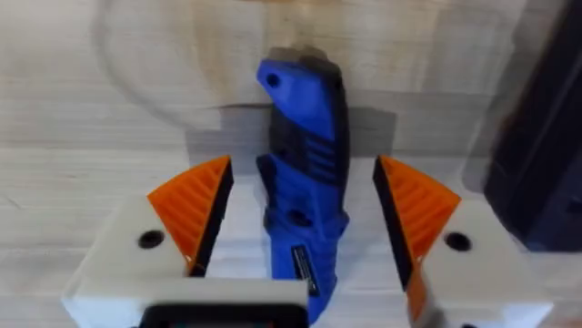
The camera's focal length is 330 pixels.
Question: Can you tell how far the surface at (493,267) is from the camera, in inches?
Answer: about 3.9in

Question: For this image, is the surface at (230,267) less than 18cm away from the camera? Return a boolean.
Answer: false

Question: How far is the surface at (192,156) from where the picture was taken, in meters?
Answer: about 0.222m

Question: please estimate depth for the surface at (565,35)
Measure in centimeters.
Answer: about 18.3cm

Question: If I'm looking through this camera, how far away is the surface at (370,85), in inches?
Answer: about 8.1in

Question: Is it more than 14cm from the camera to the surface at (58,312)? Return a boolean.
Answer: true

